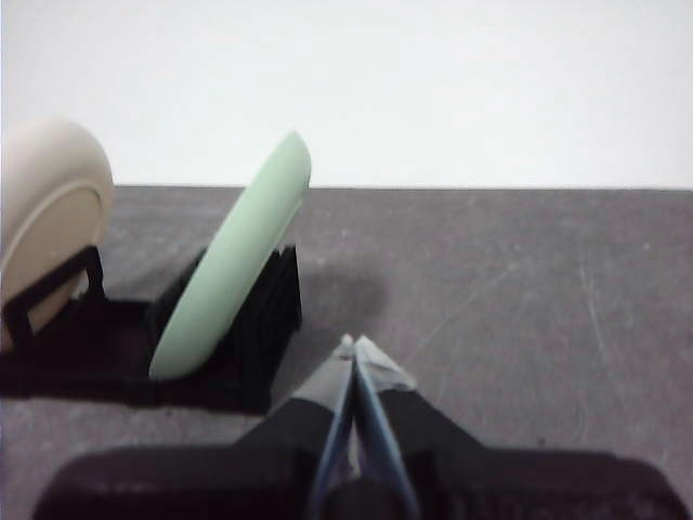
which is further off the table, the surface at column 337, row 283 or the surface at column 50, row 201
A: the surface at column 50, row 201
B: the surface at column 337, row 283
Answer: A
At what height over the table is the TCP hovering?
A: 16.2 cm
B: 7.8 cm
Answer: A
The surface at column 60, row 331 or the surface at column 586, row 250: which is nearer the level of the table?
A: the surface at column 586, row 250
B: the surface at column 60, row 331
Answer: A
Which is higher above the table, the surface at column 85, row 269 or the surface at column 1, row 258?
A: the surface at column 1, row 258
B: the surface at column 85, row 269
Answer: A
